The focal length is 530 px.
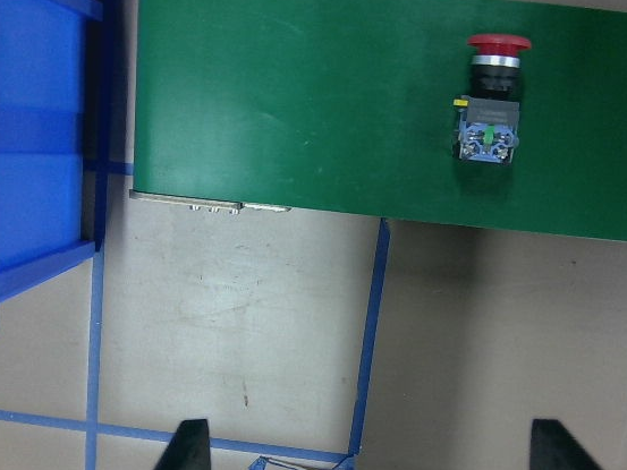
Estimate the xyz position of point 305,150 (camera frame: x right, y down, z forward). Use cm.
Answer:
(-0.5, -5.8, 36.1)

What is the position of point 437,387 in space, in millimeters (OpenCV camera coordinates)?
(109, 135, 457)

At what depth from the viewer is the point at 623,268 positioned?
1.407ft

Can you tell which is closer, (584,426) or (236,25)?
(236,25)

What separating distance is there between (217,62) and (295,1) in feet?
0.213

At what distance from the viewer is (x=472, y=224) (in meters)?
0.363

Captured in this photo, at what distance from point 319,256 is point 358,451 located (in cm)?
18.4

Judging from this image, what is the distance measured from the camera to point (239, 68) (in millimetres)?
355

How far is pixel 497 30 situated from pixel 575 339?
267 millimetres

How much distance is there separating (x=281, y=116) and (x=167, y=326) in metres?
0.219

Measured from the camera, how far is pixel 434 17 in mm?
341

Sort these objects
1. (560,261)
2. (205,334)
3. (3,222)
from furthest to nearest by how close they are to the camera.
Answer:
(205,334)
(560,261)
(3,222)

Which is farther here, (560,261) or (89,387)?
(89,387)

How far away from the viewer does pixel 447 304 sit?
443 mm

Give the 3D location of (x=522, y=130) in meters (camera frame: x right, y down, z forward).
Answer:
(0.141, -0.070, 0.351)

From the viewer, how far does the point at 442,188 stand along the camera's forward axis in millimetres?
360

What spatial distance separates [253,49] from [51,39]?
14.1 centimetres

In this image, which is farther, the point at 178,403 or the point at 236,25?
the point at 178,403

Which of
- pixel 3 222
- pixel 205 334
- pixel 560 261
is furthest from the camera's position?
pixel 205 334

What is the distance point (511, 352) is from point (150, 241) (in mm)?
324

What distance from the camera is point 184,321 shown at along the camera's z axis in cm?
46.1

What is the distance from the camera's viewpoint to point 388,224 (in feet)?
1.427

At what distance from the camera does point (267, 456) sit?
47.8 cm
